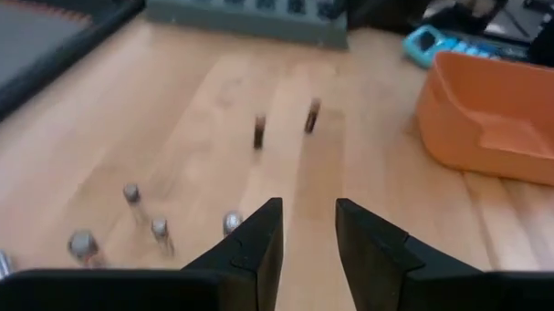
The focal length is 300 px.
Q1. How much larger is the depth of pixel <493, 179> than that of pixel <324, 285>?
A1. 4 inches

Q2. Depth check: is pixel <192, 147> in front of pixel <339, 208> from the camera's point of view?
A2. No

Q3. Compared with pixel <69, 37>, is pixel <25, 10> closer to the camera?
A3. No

Q4. Give me the depth of pixel <161, 210>.
A4. 10 inches

Q5. What's the length of the vector from pixel <192, 147> to pixel <161, 210>?
A5. 3 inches

Q6. Distance from pixel <339, 208> to pixel <493, 179>?
A6. 13 inches

